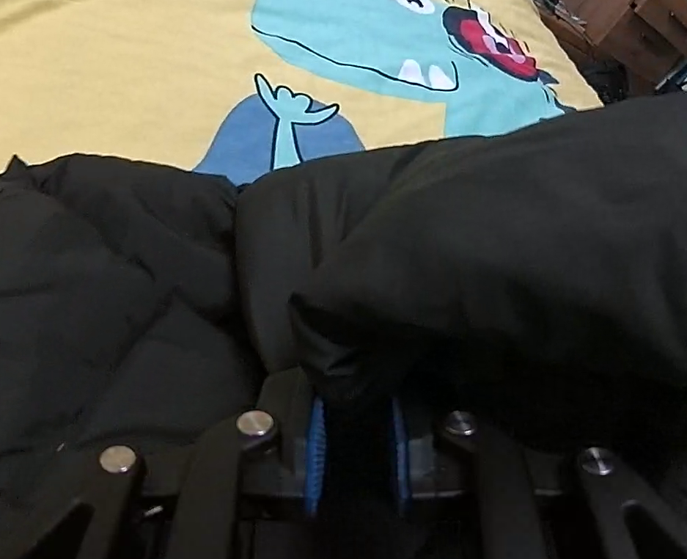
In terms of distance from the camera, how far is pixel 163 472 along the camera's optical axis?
0.073 meters

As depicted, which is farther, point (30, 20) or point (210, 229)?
point (30, 20)

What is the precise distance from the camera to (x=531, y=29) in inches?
30.87

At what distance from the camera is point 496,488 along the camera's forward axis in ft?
0.213

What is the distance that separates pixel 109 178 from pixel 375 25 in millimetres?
443

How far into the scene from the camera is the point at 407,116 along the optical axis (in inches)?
16.35

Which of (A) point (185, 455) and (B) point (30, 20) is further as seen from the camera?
(B) point (30, 20)

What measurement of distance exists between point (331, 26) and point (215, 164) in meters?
0.264

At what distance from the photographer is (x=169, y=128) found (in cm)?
30.0

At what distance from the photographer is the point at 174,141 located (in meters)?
0.297

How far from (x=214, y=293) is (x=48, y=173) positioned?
0.094m

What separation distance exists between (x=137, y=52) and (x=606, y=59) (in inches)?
66.64

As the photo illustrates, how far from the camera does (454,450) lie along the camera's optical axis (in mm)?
77

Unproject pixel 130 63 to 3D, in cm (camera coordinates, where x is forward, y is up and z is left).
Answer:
(30.9, 17.1, 17.8)

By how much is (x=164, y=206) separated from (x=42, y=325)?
0.081 m

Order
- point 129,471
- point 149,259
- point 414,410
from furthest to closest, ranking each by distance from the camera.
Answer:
point 149,259, point 414,410, point 129,471

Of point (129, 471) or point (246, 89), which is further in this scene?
point (246, 89)

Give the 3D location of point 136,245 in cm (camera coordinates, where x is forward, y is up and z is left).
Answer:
(17.3, 1.2, 8.6)

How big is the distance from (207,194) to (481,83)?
447 mm

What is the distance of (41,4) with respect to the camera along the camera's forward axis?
0.955ft

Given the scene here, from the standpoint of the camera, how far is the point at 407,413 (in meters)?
0.088

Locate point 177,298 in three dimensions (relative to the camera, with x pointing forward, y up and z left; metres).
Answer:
(0.179, -0.009, 0.069)

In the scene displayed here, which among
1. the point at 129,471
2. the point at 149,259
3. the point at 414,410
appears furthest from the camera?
the point at 149,259
